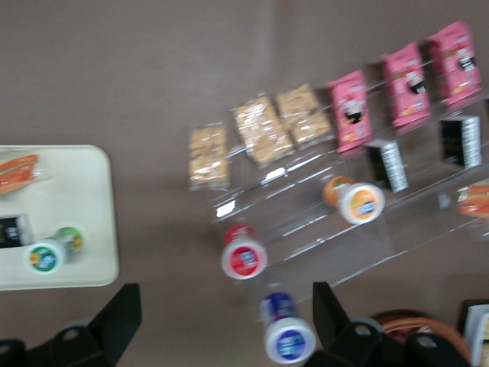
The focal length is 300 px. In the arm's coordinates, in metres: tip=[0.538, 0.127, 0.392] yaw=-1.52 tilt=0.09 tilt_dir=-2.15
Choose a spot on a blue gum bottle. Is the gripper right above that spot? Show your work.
Blue gum bottle: pixel (289, 329)
Going straight down, the gripper lands at: (227, 178)
Error right in the picture ≈ 0.068 m
Error up in the picture ≈ -0.162 m
Picture right, in the arm's axes = (cos(yaw), sin(yaw)) = (cos(-1.52), sin(-1.52)) = (0.051, -0.999)
Picture up, in the arm's axes = (-sin(yaw), cos(yaw)) = (0.999, 0.051)
Move = error right × picture right + error up × picture up = 0.068 × (0.051, -0.999) + (-0.162) × (0.999, 0.051) = (-0.158, -0.076) m
Target = tip + move = (0.538, 0.127) + (-0.158, -0.076) = (0.380, 0.051) m
Distance to move = √((-0.158)² + (-0.076)²) = 0.175 m
Lined up (within 0.02 m)? 0.175 ≥ 0.02, so no
